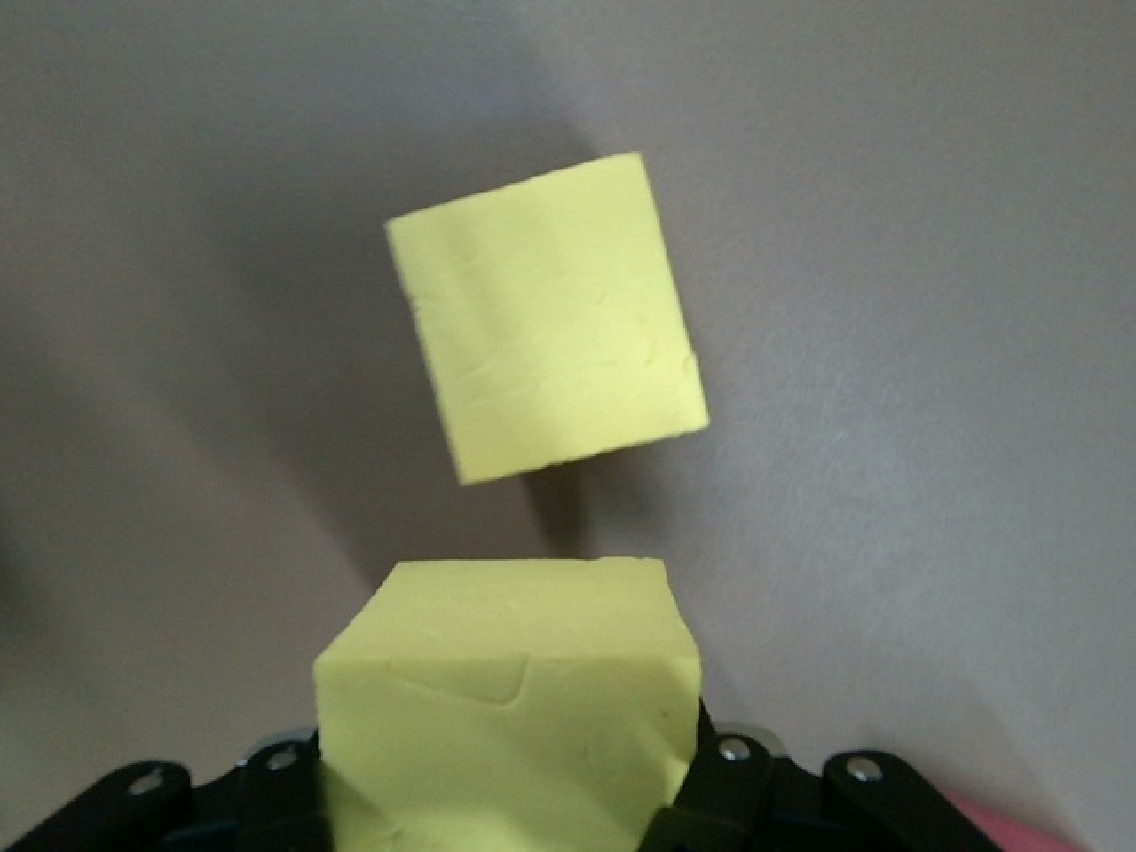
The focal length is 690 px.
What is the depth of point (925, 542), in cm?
21.0
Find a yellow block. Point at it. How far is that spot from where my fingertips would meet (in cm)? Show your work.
Where the fingertips would meet: at (527, 678), depth ≈ 16.4 cm
Yellow block: at (538, 283), depth ≈ 15.0 cm
Ahead = object depth − fingertip depth = 15.0 − 16.4 = -1.4 cm
Right of the fingertips ≈ 0.3 cm
Down from the fingertips ≈ -9.1 cm
Total distance = √(ahead² + right² + down²) = √((-1.4)² + 0.3² + (-9.1)²) = 9.2 cm
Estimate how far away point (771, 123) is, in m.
0.19
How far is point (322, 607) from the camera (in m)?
0.23
